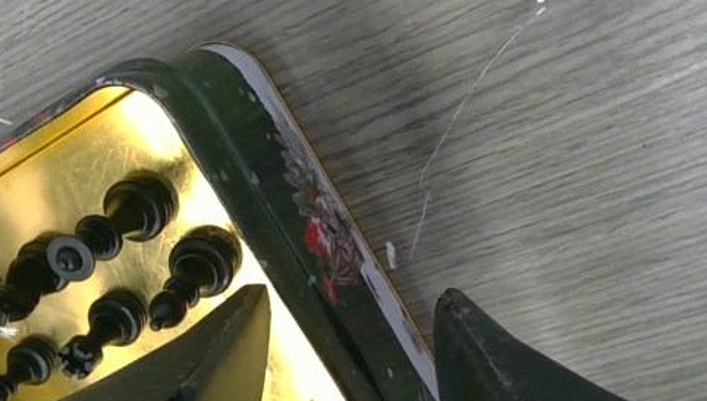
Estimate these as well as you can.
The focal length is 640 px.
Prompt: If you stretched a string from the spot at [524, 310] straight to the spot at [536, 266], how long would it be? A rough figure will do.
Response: About 14 millimeters.

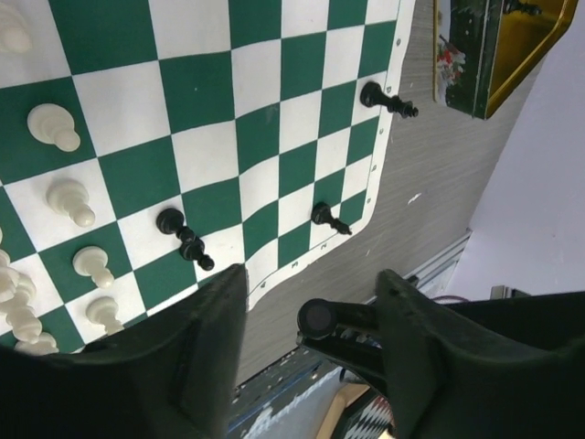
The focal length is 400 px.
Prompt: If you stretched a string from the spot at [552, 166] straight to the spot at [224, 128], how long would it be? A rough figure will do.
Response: About 601 millimeters.

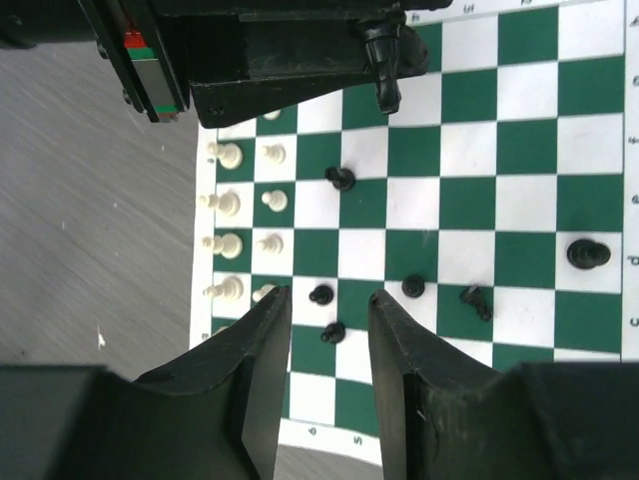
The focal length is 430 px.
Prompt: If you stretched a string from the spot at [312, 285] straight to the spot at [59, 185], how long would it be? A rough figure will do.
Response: About 291 millimeters.

